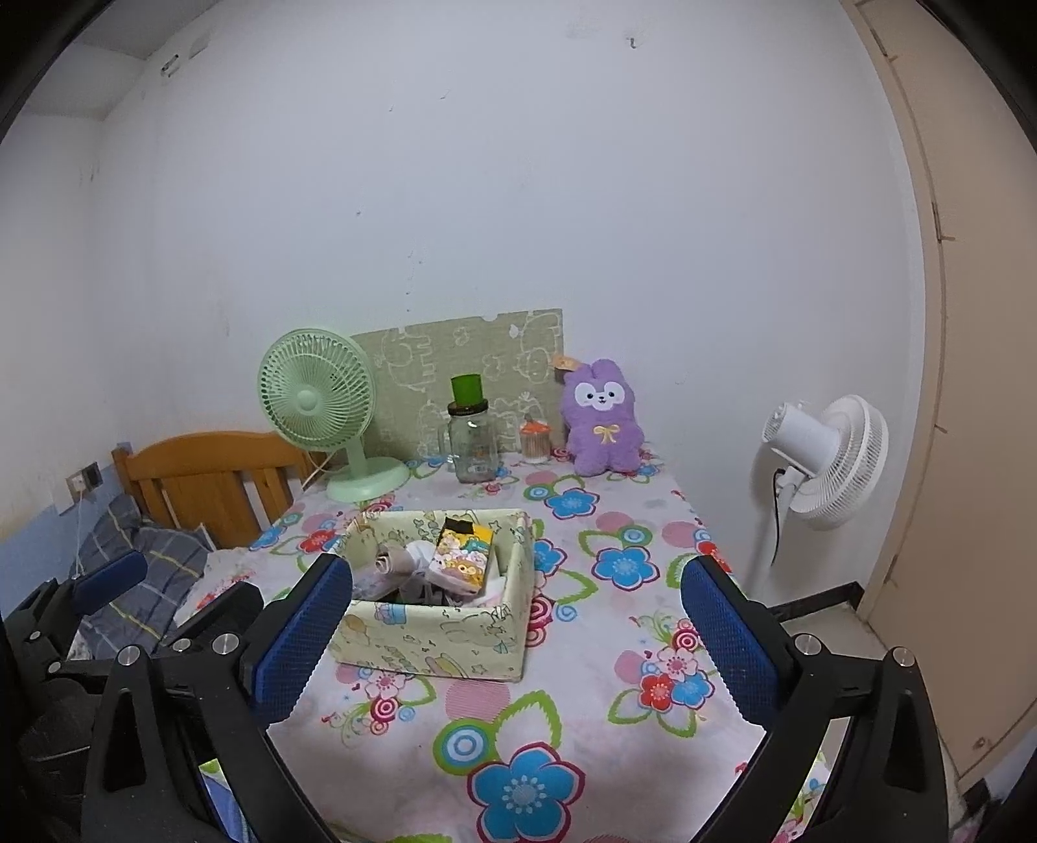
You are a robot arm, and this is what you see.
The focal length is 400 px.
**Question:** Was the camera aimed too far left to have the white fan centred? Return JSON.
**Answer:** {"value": "yes"}

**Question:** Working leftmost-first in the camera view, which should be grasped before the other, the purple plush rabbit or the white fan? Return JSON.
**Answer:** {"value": "the purple plush rabbit"}

